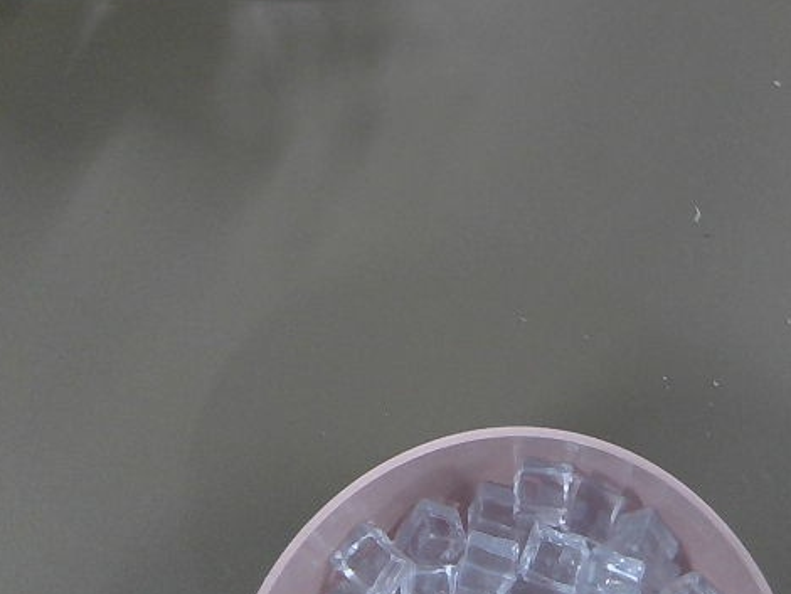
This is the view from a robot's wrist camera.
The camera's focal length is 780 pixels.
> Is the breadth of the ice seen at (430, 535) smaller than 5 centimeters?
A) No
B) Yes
B) Yes
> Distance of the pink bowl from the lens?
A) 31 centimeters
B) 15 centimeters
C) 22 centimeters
A) 31 centimeters
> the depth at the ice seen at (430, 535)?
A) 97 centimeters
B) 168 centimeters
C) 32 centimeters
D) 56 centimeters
C) 32 centimeters
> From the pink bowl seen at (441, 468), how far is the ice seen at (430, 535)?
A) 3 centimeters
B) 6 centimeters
A) 3 centimeters
